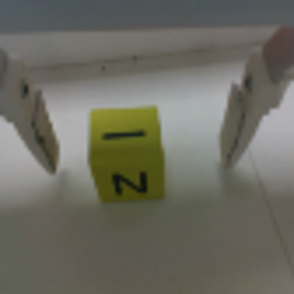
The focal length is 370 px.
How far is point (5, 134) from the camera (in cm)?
20.6
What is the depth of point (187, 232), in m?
0.17
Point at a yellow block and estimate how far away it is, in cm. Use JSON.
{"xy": [127, 152], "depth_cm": 14.9}
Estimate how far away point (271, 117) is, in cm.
21.0
